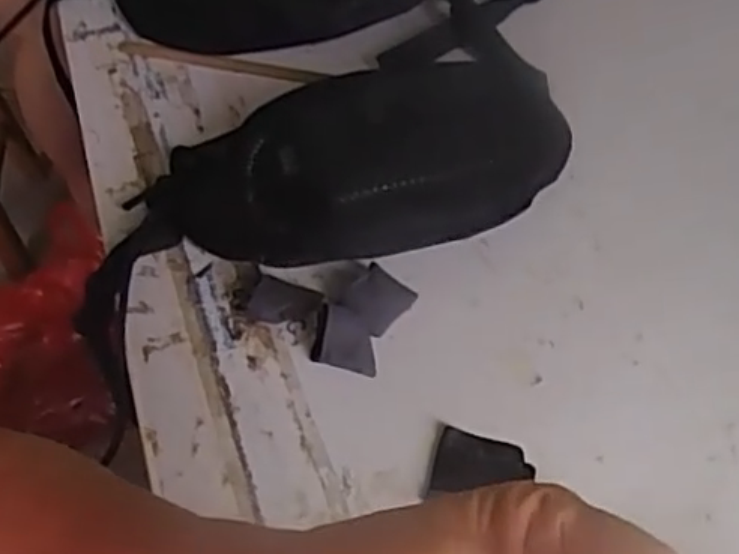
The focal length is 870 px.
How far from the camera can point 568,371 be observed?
0.522m

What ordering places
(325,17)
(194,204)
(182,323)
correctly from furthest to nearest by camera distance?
1. (325,17)
2. (194,204)
3. (182,323)

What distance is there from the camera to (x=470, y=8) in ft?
2.527

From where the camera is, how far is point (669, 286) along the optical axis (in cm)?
55.2

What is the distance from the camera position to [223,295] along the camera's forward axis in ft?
1.847

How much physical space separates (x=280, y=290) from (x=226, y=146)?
128 millimetres

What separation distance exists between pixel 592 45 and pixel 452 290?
0.362 m

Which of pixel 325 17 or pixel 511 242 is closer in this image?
pixel 511 242

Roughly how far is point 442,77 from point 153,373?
284 mm

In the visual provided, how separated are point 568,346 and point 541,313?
0.027 meters

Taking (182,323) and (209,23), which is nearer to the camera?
(182,323)

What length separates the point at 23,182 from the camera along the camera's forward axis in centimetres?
165.7

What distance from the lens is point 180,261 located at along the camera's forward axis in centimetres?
58.5

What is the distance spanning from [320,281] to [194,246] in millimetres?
94

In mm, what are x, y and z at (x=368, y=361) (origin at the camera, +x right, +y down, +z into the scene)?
(0, 50, 512)

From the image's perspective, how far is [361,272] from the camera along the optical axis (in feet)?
1.851

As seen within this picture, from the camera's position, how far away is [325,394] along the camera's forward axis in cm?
50.9

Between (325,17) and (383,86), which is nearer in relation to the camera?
(383,86)

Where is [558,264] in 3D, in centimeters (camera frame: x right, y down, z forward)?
(12.3, -0.8, 56.8)

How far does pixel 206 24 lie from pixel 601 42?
14.09 inches

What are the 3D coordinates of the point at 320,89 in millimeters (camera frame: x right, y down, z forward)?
(-34, -130, 605)

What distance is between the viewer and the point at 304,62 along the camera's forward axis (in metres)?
0.745

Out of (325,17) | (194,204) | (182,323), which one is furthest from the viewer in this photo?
(325,17)
